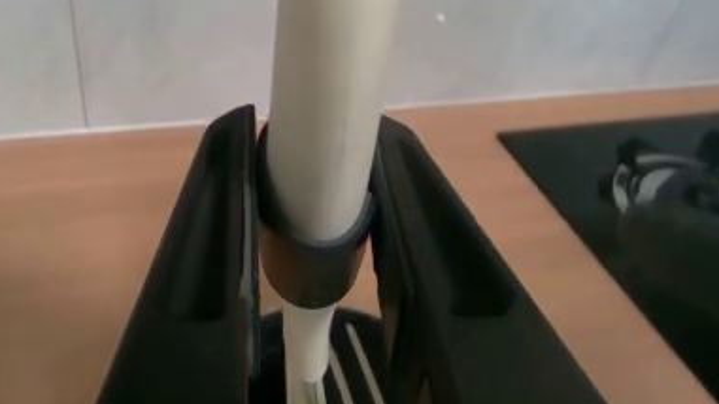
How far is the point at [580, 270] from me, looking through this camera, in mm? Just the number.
579
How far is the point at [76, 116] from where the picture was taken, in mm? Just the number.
710
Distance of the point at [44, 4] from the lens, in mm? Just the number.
605
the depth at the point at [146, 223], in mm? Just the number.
610
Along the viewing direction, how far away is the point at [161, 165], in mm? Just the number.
680
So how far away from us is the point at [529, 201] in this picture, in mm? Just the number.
670
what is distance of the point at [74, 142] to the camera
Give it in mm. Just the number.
674
